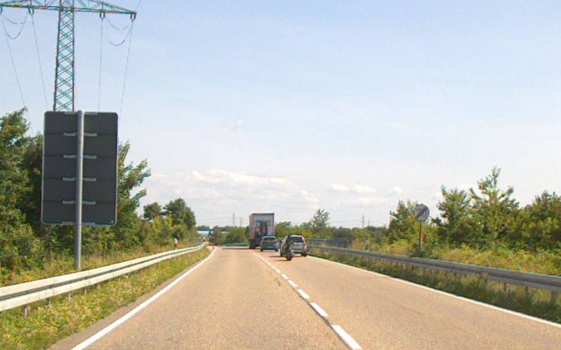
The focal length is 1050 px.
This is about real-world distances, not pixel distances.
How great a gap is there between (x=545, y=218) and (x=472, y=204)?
1234 centimetres

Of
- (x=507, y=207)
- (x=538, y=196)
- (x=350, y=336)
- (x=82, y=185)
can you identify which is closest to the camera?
(x=350, y=336)

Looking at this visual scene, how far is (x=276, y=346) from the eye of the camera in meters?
14.8

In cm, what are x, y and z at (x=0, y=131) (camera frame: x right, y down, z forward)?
(-1045, -154, 3911)

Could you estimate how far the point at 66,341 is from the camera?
14.9m

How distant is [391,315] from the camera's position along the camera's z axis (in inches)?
808

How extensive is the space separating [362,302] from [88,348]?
11723 millimetres

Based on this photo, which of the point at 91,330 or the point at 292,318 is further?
the point at 292,318

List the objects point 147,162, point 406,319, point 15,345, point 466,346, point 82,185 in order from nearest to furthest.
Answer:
point 15,345 → point 466,346 → point 406,319 → point 82,185 → point 147,162

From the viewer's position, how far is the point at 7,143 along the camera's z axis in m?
40.0

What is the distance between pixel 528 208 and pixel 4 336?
42717mm

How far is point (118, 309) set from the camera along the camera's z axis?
21.1 metres

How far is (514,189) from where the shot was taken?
56.7 m

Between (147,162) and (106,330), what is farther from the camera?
(147,162)

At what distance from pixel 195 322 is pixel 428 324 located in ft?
13.5

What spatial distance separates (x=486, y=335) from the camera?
654 inches

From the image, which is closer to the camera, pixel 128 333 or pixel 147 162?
pixel 128 333

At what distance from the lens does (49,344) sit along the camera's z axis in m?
13.8

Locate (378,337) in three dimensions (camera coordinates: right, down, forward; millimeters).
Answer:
(1511, 2381, 16210)

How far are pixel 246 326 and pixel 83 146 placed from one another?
49.4ft

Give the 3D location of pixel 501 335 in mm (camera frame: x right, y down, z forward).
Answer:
(3470, 2403, 16584)

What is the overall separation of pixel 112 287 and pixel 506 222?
39.9 m

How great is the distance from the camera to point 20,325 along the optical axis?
13994mm
